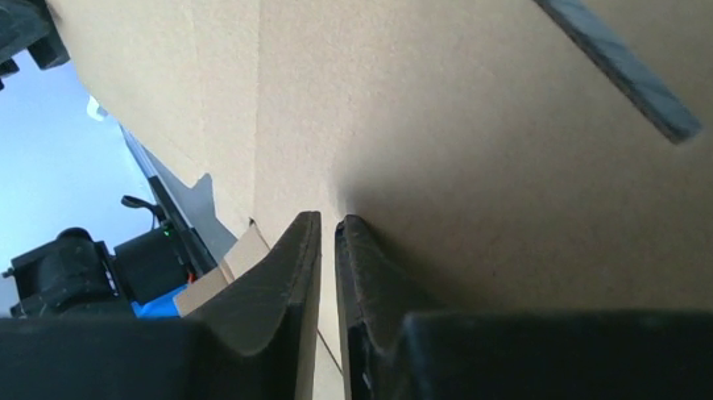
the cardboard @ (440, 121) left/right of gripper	Right.
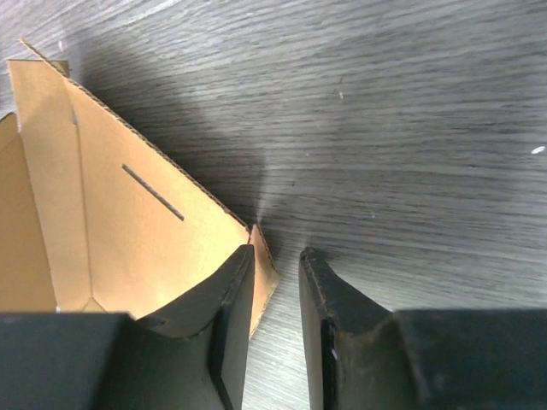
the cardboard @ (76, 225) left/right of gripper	Left.
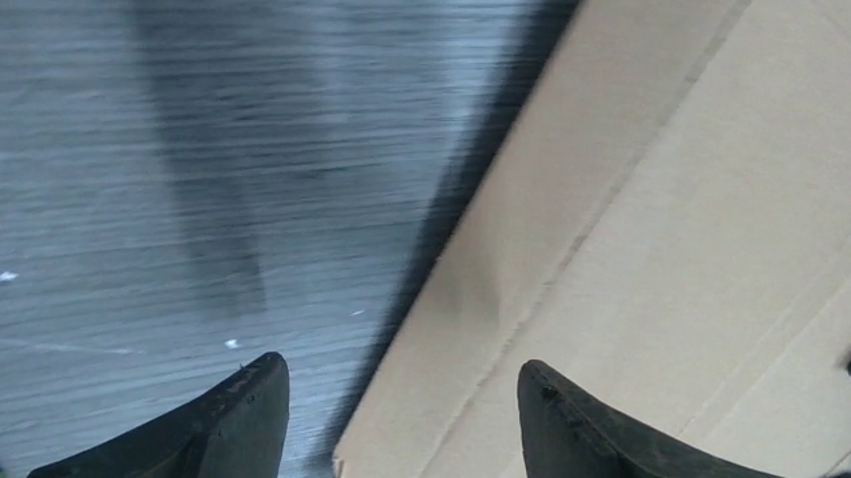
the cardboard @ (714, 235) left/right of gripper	Right.
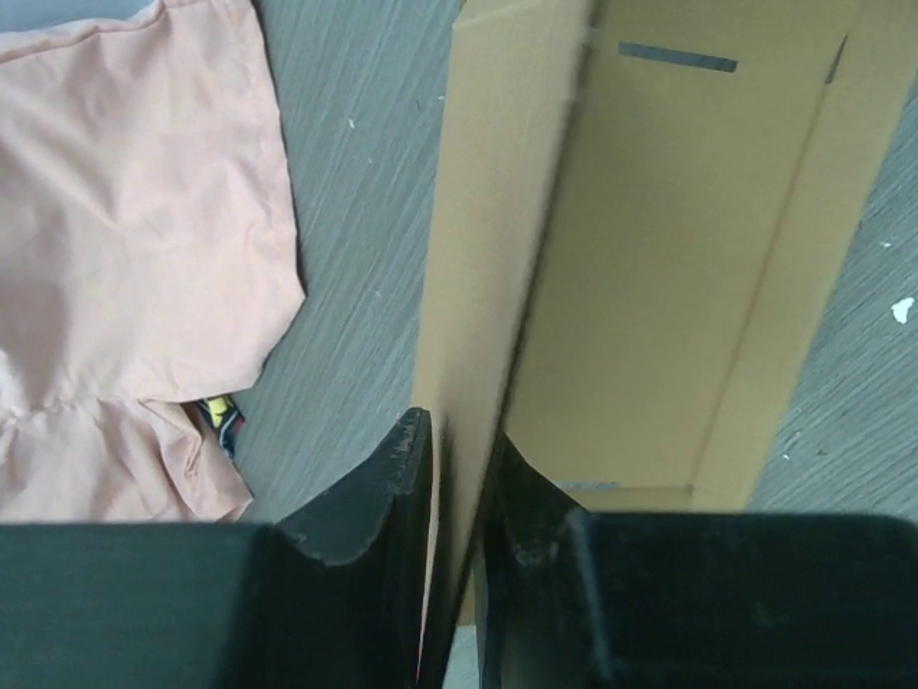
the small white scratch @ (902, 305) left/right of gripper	Right.
